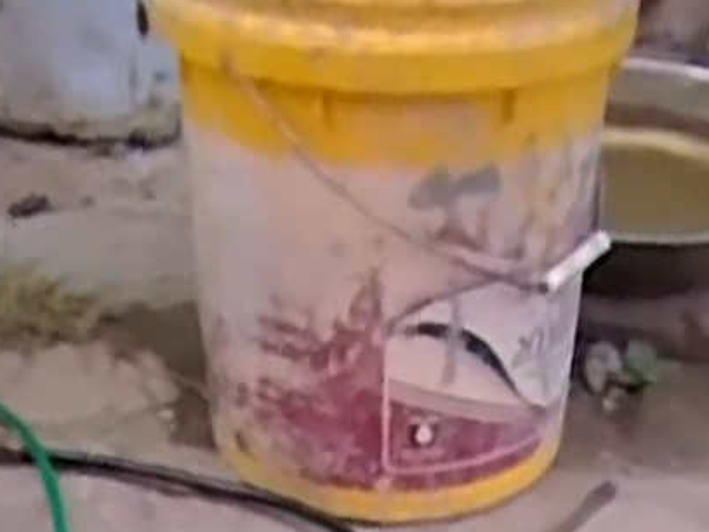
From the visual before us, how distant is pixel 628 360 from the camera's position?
1.183m

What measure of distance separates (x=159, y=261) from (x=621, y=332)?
432 mm

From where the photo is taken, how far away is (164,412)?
1081 millimetres

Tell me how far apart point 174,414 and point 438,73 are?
1.333 feet

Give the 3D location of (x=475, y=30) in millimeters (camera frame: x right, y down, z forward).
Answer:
(71, -137, 818)

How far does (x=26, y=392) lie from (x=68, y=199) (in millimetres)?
383

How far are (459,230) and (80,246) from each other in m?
0.581

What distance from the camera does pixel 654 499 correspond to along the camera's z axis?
0.985 meters

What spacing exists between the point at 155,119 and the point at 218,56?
26.39 inches

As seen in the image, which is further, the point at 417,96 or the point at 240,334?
the point at 240,334

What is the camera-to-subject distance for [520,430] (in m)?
0.962

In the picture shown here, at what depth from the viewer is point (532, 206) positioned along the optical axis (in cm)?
88.0

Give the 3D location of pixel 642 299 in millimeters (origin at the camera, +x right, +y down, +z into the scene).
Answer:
(252, 30, 1208)

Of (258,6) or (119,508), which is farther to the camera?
(119,508)

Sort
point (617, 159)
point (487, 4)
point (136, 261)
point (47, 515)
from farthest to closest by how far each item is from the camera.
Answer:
point (617, 159), point (136, 261), point (47, 515), point (487, 4)

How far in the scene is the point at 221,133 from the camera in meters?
0.891

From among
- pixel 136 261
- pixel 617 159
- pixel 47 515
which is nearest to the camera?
pixel 47 515

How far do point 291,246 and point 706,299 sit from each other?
18.66 inches

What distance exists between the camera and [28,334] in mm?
1184

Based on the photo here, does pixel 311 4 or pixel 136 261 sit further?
pixel 136 261

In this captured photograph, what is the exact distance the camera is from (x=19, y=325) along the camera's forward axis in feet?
3.905

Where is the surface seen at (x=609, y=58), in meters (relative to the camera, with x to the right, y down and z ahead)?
(0.161, -0.131, 0.884)

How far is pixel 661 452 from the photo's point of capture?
1048mm
